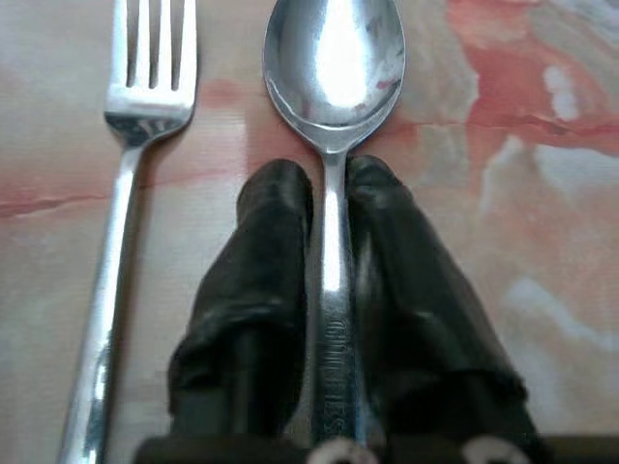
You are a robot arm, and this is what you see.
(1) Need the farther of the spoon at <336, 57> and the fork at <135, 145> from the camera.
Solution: spoon
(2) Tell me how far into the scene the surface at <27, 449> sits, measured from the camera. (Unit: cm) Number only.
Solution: 7.3
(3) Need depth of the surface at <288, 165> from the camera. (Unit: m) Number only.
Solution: 0.103
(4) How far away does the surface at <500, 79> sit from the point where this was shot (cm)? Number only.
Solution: 13.8
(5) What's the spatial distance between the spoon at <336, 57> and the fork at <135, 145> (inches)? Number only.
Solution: 2.6
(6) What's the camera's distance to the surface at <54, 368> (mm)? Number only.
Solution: 80
